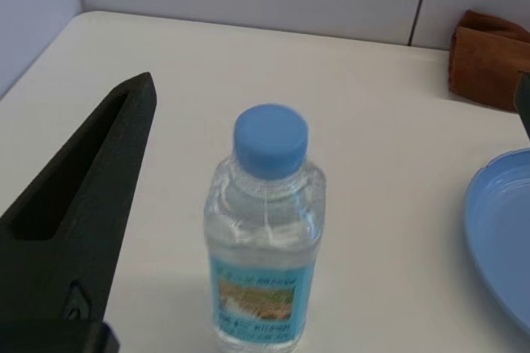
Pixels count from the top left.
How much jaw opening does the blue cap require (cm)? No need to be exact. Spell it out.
three centimetres
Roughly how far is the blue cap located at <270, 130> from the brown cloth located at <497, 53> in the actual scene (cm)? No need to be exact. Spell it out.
thirty-eight centimetres
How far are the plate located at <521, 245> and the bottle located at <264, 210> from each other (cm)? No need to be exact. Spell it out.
twenty-six centimetres
